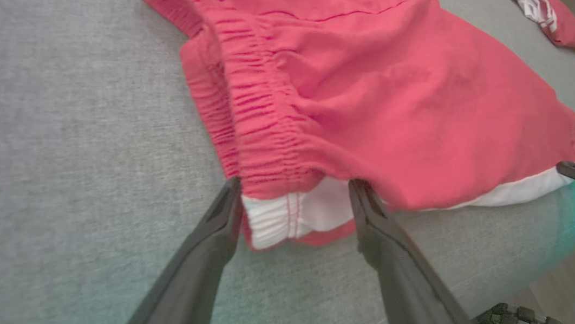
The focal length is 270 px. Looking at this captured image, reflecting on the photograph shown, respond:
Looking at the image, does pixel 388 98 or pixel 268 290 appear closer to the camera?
pixel 268 290

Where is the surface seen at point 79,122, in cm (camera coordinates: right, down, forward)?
(-8.5, -1.6, 10.8)

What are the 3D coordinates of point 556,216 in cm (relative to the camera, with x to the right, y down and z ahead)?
(21.4, 4.4, 19.5)

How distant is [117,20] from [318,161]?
5.10 inches

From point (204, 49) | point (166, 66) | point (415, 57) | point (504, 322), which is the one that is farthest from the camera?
point (504, 322)

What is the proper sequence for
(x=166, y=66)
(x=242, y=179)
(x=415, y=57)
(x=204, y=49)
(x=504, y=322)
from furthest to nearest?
(x=504, y=322), (x=415, y=57), (x=166, y=66), (x=204, y=49), (x=242, y=179)

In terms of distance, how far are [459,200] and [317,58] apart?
101mm

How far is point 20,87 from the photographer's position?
4.20 inches

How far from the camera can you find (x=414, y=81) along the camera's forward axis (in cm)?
15.9

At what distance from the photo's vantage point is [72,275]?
0.090 m

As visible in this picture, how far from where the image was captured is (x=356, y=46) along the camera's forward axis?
137 millimetres

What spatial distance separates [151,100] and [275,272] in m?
0.095

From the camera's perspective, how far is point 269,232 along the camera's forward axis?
89 mm

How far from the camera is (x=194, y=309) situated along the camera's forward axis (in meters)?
0.062

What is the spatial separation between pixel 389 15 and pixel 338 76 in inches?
3.63

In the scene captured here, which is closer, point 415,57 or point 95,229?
point 95,229

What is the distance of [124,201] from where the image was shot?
0.103 metres

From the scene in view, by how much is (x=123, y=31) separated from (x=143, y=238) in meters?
0.103

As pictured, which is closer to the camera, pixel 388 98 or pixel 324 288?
pixel 324 288

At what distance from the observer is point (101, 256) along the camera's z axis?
0.311ft

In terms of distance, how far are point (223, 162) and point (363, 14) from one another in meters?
0.147

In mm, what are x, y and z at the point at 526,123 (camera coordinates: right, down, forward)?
(175, -28, 183)

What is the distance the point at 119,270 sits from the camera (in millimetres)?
95
